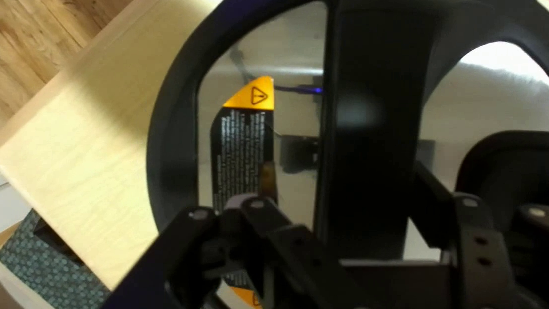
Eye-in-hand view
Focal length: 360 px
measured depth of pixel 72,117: 50.1 cm.
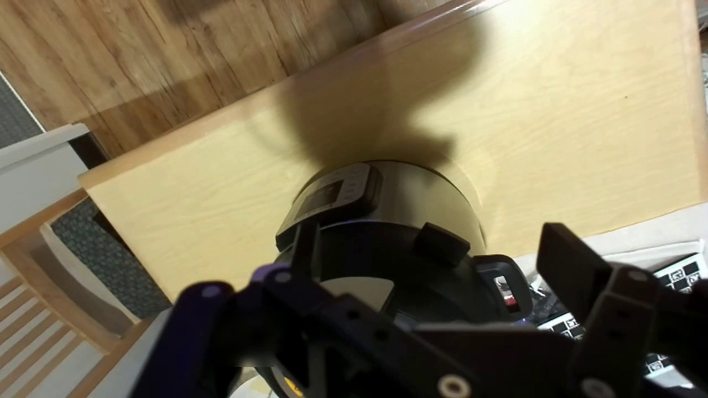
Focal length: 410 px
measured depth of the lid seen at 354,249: 37.6 cm.
